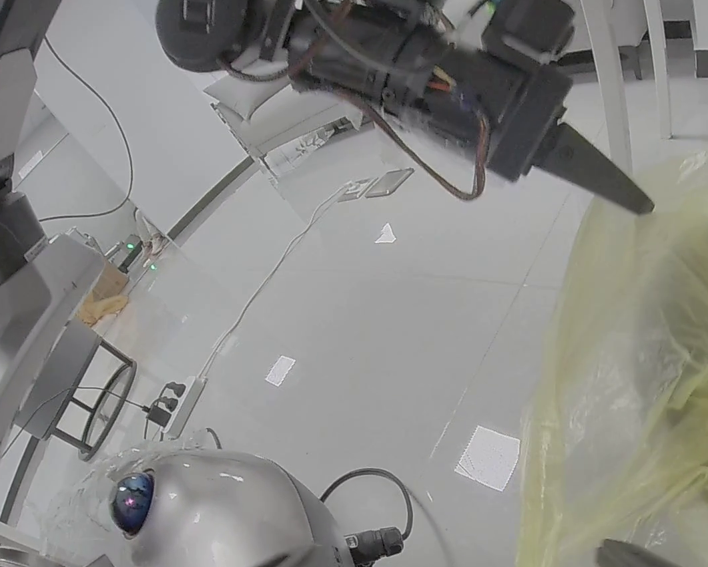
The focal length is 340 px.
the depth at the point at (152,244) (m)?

Roughly 3.759 m

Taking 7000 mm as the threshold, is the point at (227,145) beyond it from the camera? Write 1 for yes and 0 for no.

0

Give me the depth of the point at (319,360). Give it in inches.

Roughly 25.1 in

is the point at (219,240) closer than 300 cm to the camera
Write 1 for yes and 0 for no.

1

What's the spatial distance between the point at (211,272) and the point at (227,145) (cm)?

Roughly 262.9 cm

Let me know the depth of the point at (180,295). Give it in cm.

Roughly 169.2 cm

